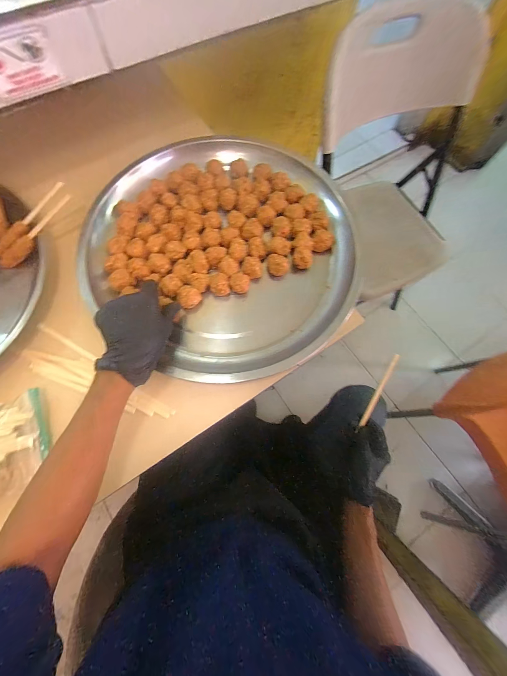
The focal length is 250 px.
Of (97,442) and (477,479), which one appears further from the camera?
(477,479)

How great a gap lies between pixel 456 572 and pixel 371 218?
54.33 inches

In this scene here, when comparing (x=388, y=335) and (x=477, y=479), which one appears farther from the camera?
(x=388, y=335)

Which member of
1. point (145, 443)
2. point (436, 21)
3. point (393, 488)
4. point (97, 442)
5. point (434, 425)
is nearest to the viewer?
point (97, 442)

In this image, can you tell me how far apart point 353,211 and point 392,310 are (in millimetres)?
526

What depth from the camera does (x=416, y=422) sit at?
1.016 m

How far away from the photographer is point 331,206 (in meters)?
0.469

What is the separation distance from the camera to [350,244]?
0.441 metres

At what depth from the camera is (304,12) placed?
68.6cm

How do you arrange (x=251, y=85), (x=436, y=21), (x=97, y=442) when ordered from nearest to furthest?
(x=97, y=442), (x=436, y=21), (x=251, y=85)

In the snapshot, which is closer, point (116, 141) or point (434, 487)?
point (116, 141)

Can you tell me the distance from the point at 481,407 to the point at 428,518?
62.6cm

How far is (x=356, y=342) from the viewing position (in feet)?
5.545

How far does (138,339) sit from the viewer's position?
32.2 cm

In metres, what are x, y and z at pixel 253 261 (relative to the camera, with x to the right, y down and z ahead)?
(0.000, -0.133, 0.441)

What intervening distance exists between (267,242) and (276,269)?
55 millimetres

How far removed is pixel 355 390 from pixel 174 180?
24.29 inches

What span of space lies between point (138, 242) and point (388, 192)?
1.016m

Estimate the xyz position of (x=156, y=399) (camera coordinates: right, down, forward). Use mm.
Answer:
(-153, 97, 400)

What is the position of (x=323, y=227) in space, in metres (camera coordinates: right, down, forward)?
(0.131, -0.208, 0.475)

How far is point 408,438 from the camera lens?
1.088 meters

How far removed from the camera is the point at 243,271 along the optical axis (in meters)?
0.447

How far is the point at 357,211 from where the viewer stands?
46.09 inches
